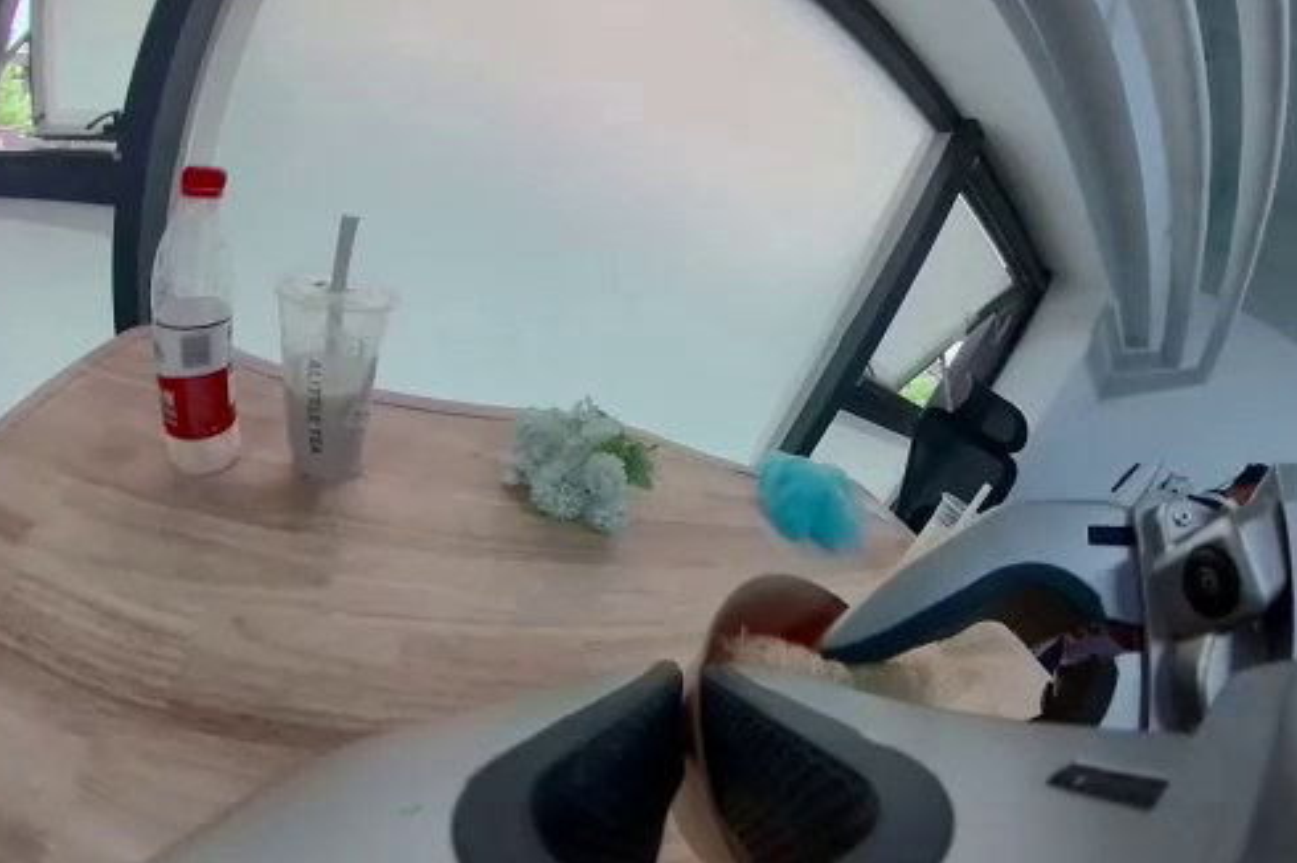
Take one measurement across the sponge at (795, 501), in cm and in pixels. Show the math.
True span ~ 14.7 cm
Edge pixels: (760, 501), (858, 501)
Span in pixels = 858 - 760 = 98 px
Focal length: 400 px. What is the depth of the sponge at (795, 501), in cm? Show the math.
Distance = focal length * true span / span in pixels = 400 * 14.7 / 98 = 60.0 cm
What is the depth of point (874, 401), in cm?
124.8
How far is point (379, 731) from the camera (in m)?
0.151
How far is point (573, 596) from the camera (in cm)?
29.7
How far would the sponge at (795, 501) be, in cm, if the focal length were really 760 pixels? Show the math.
Distance = focal length * true span / span in pixels = 760 * 14.7 / 98 = 114.0 cm
